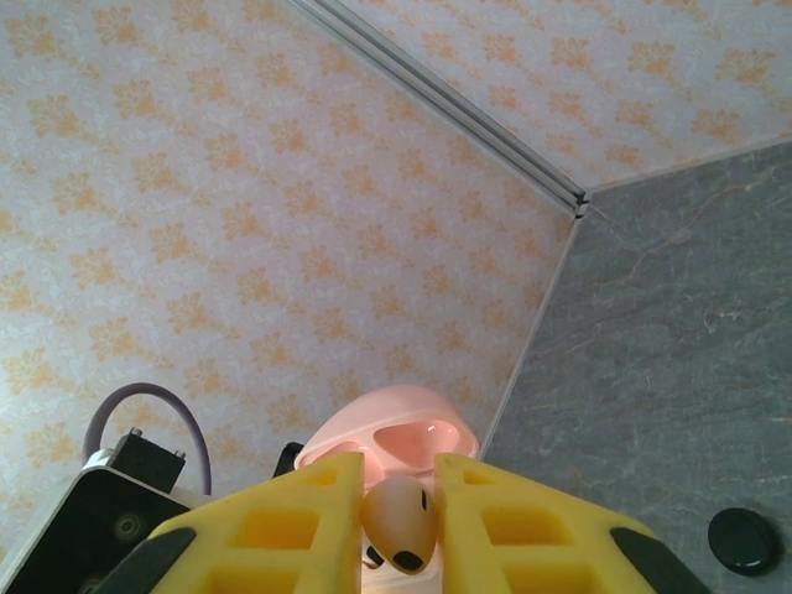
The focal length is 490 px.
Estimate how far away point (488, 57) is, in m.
0.679
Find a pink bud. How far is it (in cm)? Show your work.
Location: (399, 520)
Endpoints: (381, 482), (424, 567)
Apparent size = sqrt((424 - 381)^2 + (567 - 482)^2) = 95 px
Physical size ≈ 1.7 cm
Distance = focal length * physical size / apparent size = 490 * 1.7 / 95 = 8.8 cm
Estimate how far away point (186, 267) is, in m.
0.652
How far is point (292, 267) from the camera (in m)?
0.706
